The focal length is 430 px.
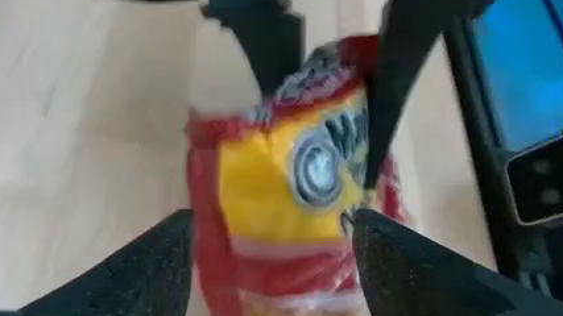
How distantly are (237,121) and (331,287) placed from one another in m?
0.06

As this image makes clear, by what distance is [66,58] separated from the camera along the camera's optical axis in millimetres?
202

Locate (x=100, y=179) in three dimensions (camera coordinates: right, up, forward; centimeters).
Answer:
(-8.0, -1.0, 18.2)

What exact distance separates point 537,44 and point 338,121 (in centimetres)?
239.3

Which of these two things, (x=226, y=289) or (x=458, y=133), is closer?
(x=226, y=289)

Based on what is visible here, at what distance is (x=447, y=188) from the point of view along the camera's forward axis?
0.27m

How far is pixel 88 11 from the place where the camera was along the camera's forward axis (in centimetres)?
22.0

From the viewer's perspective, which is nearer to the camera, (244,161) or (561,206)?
(244,161)

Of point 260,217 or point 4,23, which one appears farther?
point 4,23

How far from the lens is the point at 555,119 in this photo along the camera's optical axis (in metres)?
1.90

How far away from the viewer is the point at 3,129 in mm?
174

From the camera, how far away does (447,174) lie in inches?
10.71

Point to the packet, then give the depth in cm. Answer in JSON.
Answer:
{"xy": [296, 187], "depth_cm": 11.7}

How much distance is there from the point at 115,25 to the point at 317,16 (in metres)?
0.14

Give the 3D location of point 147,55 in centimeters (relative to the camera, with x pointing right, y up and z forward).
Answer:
(-7.2, 5.5, 22.2)

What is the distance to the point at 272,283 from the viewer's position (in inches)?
5.01

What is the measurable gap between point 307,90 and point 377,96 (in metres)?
0.03

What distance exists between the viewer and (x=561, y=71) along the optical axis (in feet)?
6.91
